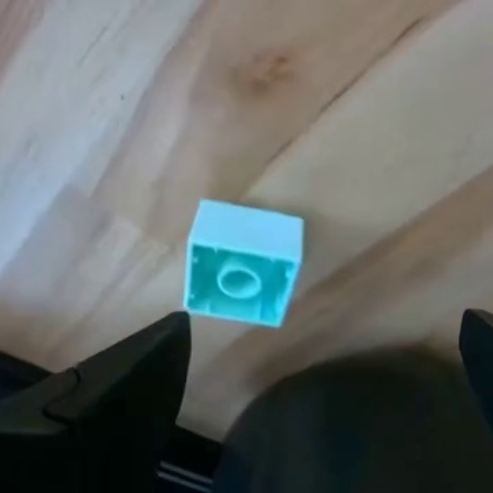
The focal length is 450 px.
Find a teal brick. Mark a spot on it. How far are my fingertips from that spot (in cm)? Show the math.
Where the fingertips would meet: pixel (329, 328), depth ≈ 11.0 cm
Teal brick: pixel (245, 260), depth ≈ 13.0 cm
Forward = object depth - fingertip depth = 13.0 - 11.0 = 2.0 cm
Right of the fingertips ≈ -2.3 cm
Down from the fingertips ≈ -1.6 cm
Straight-line distance = sqrt(forward^2 + right^2 + down^2) = sqrt(2.0^2 + (-2.3)^2 + (-1.6)^2) = 3.4 cm
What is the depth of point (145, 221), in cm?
14.7
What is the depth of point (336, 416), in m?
0.153
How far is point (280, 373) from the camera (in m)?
0.206
